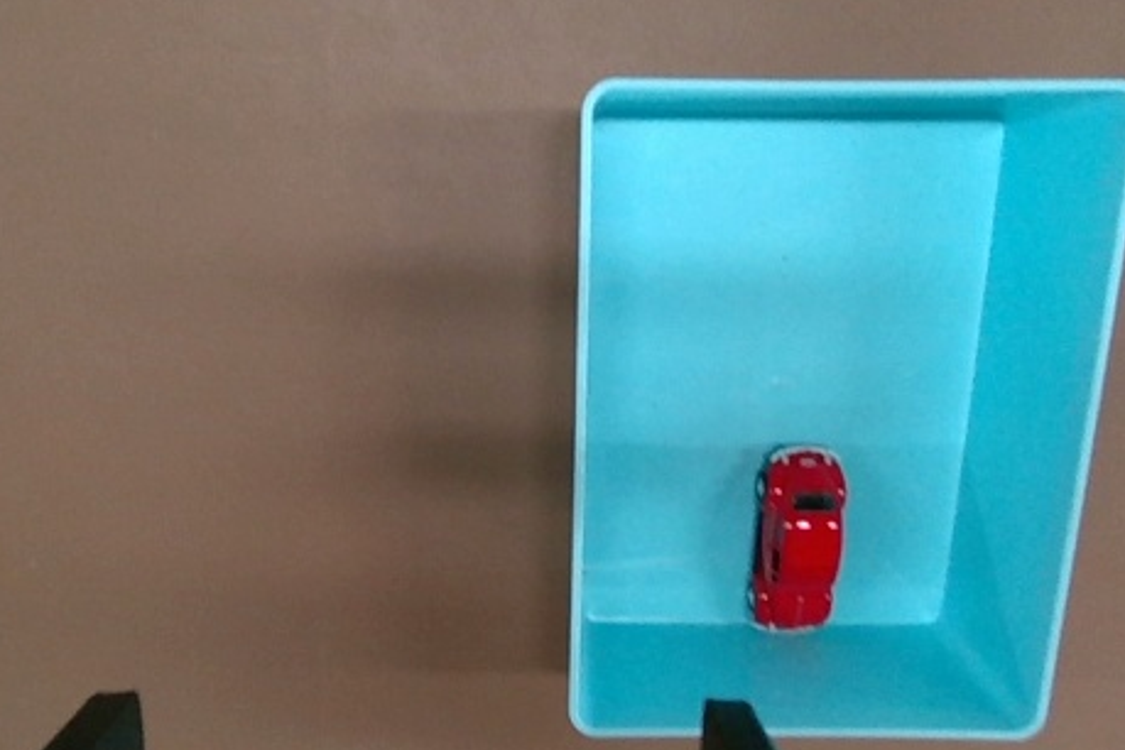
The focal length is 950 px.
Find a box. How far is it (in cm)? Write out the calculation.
Location: (1050, 403)
Edge pixels: (578, 407), (1097, 410)
Apparent size = sqrt((1097 - 578)**2 + (410 - 407)**2) = 519 px
Actual size ~ 25.5 cm
Depth = focal length * actual size / apparent size = 950 * 25.5 / 519 = 46.7 cm
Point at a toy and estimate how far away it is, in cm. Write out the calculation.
Location: (800, 540)
Edge pixels: (790, 630), (808, 447)
Apparent size = sqrt((808 - 790)**2 + (630 - 447)**2) = 184 px
Actual size ~ 10.8 cm
Depth = focal length * actual size / apparent size = 950 * 10.8 / 184 = 55.8 cm
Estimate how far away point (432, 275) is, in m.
0.527
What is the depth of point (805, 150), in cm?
50.6
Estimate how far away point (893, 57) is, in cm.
49.4
